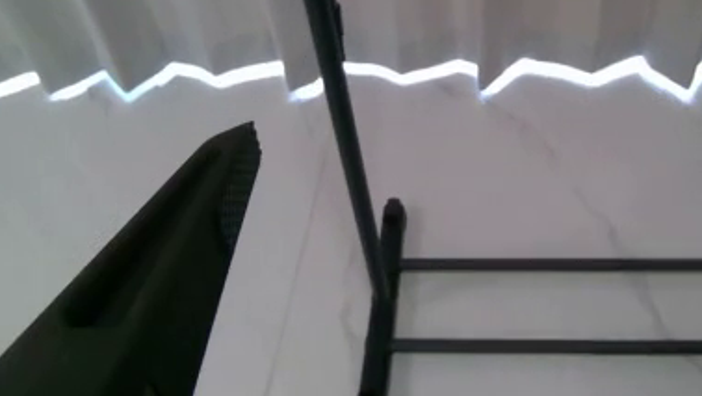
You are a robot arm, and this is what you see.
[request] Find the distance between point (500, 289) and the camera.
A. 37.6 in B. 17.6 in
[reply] A
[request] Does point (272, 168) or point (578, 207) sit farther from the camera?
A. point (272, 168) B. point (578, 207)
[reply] A
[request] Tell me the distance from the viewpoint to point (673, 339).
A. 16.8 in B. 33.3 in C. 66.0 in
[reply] B
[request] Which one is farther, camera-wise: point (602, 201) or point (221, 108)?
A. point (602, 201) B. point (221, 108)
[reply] B
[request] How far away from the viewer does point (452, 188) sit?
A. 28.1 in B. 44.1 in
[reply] B
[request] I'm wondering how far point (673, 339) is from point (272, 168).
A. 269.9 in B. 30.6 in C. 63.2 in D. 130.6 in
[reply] B
